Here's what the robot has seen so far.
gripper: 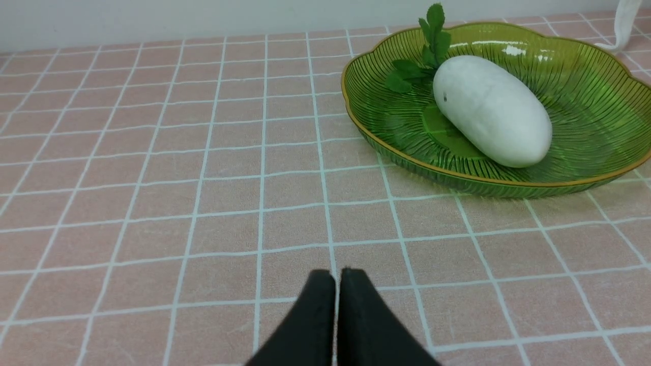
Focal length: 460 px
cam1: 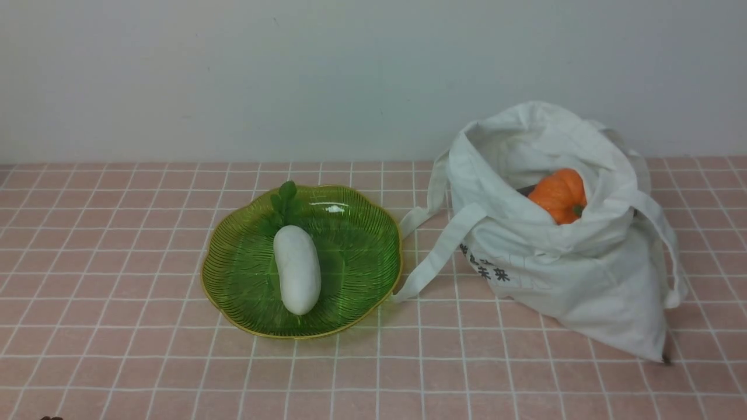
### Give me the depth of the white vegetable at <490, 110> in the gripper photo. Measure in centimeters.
Roughly 34.4 cm from the viewpoint.

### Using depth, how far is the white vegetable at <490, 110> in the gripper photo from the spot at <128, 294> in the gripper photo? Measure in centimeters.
The distance is about 28.2 cm.

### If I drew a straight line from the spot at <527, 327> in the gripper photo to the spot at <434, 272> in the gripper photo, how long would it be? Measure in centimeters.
Around 6.1 cm, point to point.

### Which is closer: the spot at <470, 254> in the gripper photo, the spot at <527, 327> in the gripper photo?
The spot at <527, 327> in the gripper photo.

